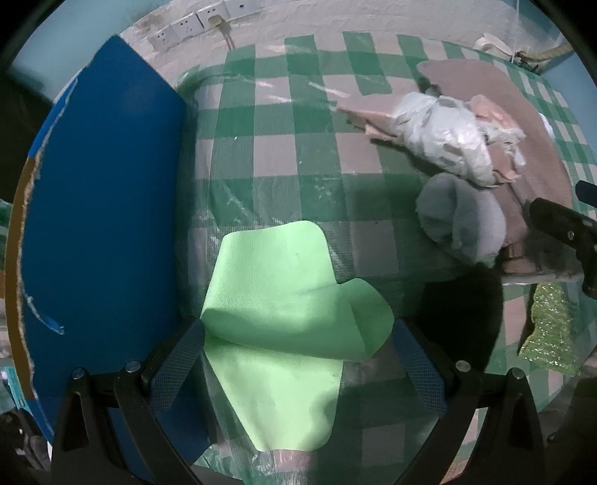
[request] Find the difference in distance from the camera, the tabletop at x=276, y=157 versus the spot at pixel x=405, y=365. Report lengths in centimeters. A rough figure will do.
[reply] 6
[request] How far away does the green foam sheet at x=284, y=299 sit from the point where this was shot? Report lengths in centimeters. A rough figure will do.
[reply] 13
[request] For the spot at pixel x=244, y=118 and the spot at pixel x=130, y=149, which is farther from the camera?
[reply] spot at pixel x=244, y=118
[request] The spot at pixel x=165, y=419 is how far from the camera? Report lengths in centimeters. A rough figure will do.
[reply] 10
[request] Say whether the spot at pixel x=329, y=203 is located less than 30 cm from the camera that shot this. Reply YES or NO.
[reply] YES
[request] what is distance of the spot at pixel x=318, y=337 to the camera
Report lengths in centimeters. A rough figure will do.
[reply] 12
